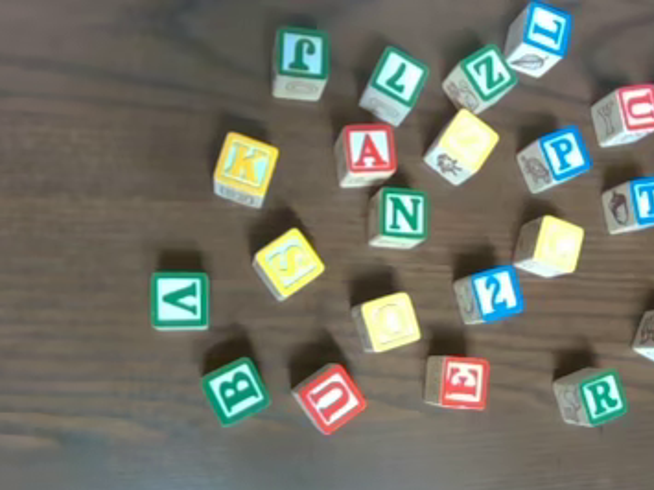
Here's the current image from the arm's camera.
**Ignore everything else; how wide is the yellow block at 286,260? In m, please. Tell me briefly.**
0.033 metres

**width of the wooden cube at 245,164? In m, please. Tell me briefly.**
Just about 0.030 metres.

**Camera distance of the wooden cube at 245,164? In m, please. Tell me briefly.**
0.338 metres.

